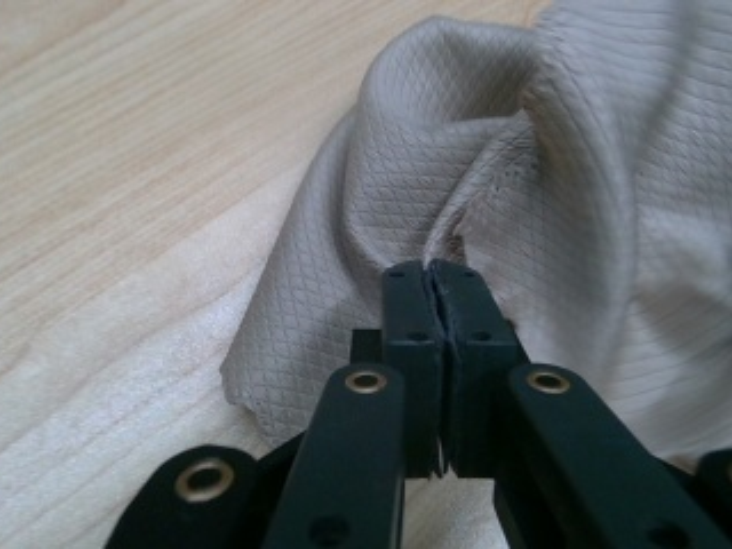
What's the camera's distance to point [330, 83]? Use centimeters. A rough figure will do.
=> 16 centimeters
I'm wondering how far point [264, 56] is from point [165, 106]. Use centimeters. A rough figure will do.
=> 4 centimeters
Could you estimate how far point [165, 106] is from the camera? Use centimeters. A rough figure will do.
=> 15 centimeters
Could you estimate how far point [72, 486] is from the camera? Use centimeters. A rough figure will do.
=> 10 centimeters
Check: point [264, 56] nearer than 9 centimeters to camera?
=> Nope
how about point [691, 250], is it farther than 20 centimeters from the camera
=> Nope
